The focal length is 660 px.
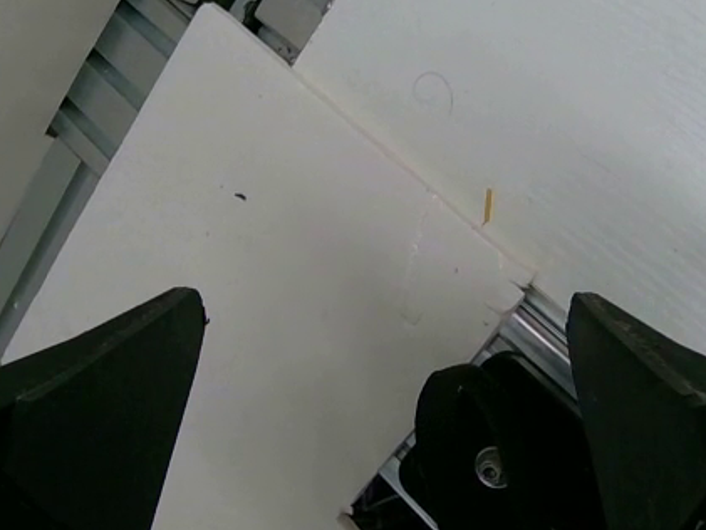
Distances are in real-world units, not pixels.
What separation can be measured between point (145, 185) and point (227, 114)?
0.056m

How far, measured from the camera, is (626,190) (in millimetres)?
218

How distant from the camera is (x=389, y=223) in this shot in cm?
25.7

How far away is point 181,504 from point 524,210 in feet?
0.681

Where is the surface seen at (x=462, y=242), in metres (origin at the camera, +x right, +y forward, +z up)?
(0.041, 0.243, 0.009)

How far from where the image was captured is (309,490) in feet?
0.926

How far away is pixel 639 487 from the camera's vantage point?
0.329 feet

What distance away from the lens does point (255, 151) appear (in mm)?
284

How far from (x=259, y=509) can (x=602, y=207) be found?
0.193 meters

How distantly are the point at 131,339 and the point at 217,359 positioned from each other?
0.607 ft

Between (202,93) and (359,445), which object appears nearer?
(359,445)

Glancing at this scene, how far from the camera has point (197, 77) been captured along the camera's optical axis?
11.68 inches

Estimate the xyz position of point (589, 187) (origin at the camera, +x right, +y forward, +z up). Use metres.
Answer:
(0.083, 0.223, 0.027)

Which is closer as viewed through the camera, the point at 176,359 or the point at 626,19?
the point at 176,359

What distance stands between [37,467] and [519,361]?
0.574 feet

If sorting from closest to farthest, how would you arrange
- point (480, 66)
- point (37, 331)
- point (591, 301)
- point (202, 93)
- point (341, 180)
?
point (591, 301), point (480, 66), point (341, 180), point (202, 93), point (37, 331)

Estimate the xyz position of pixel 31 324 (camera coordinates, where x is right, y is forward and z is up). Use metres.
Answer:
(-0.166, 0.354, -0.030)

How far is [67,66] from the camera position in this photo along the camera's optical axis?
32.1 cm

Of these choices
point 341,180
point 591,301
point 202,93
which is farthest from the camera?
point 202,93

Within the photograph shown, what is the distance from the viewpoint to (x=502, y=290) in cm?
23.7

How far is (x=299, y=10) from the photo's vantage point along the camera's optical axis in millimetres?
295

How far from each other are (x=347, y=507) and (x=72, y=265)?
0.592ft

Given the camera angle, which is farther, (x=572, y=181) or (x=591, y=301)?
(x=572, y=181)
